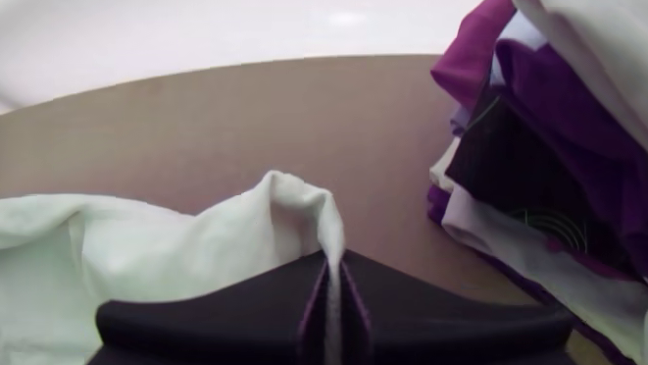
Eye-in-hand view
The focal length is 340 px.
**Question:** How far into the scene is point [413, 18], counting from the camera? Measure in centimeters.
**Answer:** 27.5 centimeters

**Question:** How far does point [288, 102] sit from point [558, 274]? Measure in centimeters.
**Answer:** 23.4 centimeters

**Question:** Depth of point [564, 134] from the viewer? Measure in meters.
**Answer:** 0.097 meters

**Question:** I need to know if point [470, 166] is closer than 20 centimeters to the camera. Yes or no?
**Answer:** Yes

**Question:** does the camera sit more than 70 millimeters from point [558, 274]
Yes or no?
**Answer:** Yes

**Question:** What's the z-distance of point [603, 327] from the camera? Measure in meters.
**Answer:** 0.154 meters

